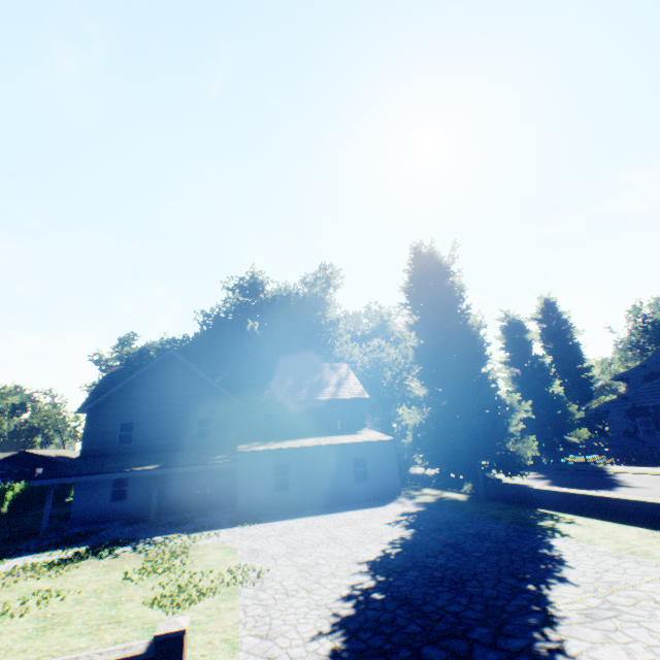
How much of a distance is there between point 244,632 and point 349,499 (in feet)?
48.3

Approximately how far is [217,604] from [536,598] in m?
7.19

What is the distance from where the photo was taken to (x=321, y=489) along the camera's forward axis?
20141mm

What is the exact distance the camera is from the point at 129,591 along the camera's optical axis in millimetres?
9164

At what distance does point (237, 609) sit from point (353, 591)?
2.72m

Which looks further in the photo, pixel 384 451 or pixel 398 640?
pixel 384 451

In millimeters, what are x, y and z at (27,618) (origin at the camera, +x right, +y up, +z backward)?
(-7366, -7015, -8031)

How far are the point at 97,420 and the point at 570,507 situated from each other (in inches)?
1084

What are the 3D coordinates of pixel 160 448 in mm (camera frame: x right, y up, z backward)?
(-11848, -8246, -23047)

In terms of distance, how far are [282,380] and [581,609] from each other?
80.7ft

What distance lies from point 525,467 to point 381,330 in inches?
1485

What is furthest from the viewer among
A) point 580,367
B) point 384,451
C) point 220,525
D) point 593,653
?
point 580,367

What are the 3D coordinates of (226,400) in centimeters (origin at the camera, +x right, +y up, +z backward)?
(-792, -540, -2520)

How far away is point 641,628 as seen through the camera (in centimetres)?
559

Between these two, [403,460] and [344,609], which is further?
[403,460]

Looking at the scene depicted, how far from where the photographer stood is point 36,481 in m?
16.8

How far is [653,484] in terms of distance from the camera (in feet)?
59.0

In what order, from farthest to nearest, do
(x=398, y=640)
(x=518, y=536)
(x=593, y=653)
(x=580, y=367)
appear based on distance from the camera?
(x=580, y=367) > (x=518, y=536) > (x=398, y=640) > (x=593, y=653)

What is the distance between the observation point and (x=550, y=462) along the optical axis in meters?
33.1

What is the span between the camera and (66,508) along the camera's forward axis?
28.2 meters

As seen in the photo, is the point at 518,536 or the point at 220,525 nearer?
the point at 518,536

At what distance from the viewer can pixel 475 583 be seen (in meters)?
7.91

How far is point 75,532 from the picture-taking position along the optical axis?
56.6ft
